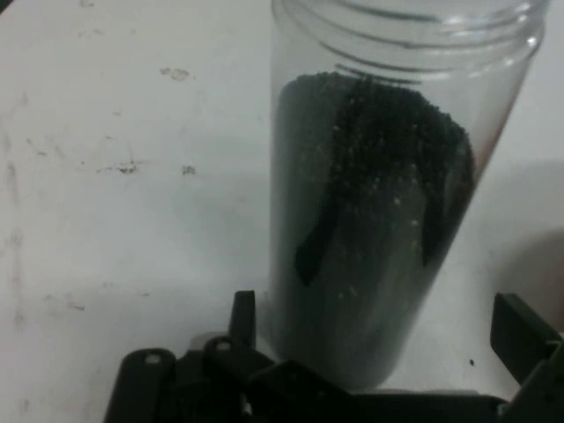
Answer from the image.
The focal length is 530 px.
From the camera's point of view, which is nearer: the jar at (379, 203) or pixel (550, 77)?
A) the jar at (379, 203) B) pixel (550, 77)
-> A
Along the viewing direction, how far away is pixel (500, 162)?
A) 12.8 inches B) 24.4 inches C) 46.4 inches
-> A
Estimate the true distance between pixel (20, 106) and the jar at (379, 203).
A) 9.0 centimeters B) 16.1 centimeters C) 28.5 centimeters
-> C
